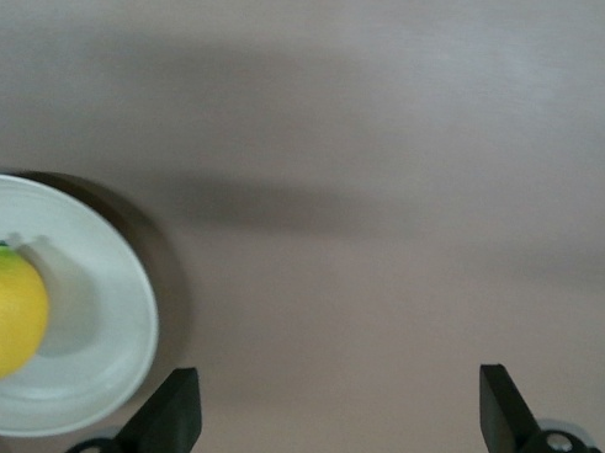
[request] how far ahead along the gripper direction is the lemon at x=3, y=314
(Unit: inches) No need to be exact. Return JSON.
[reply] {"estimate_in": 5}
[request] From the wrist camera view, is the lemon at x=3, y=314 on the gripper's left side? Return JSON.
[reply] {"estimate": true}
